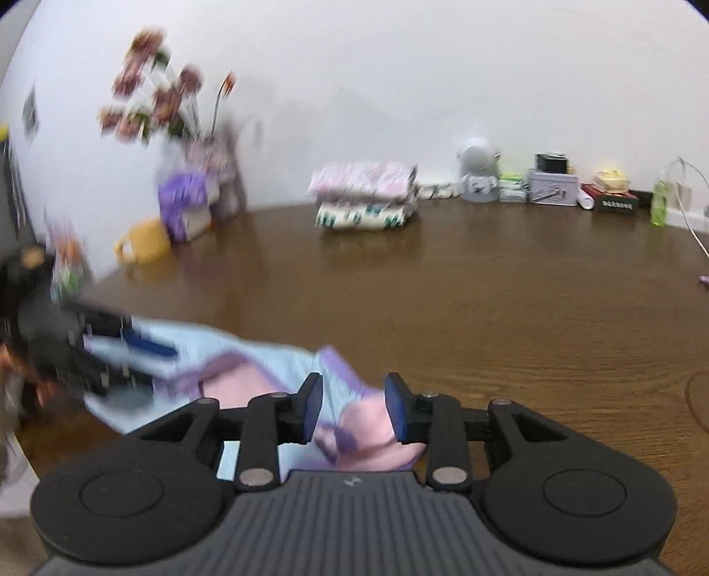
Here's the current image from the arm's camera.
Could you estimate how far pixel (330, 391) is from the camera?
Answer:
0.231 meters
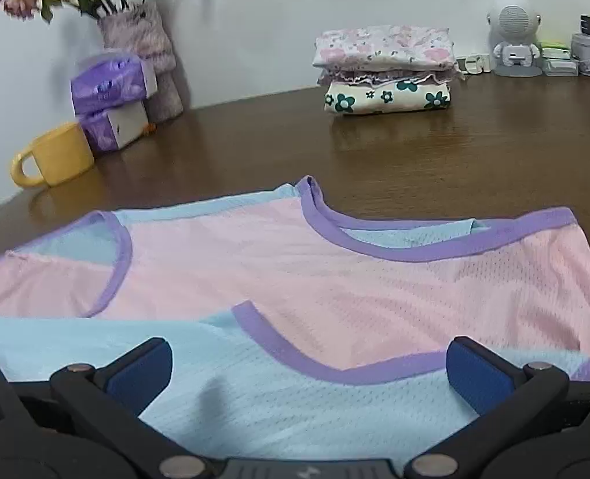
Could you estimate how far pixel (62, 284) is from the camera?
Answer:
0.318 meters
